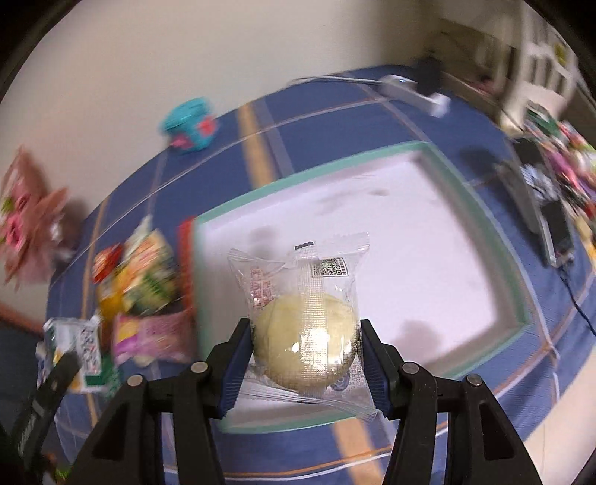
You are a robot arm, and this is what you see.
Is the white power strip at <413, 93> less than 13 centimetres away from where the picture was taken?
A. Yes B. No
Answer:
B.
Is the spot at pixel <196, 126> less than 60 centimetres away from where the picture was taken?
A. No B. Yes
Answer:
B.
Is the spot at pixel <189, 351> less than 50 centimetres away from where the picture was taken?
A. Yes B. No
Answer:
A.
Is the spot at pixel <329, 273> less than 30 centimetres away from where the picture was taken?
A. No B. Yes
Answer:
B.
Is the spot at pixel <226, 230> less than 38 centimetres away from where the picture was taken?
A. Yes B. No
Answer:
A.
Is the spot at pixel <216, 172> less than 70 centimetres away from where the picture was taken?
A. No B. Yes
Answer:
B.
